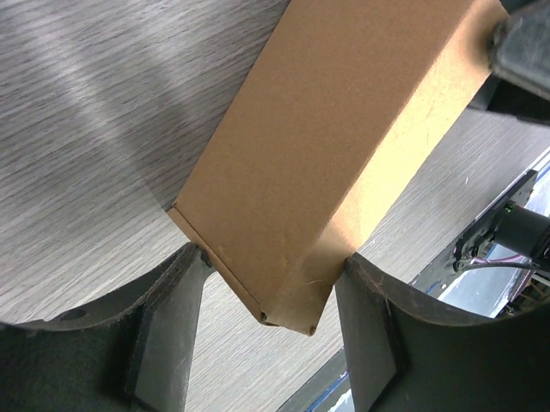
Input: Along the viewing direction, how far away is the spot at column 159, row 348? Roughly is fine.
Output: 3 inches
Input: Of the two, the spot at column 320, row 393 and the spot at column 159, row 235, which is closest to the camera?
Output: the spot at column 159, row 235
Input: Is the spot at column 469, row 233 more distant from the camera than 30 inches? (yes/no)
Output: no
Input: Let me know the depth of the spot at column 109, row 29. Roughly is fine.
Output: 5 inches
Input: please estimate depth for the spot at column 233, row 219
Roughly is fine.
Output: 5 inches
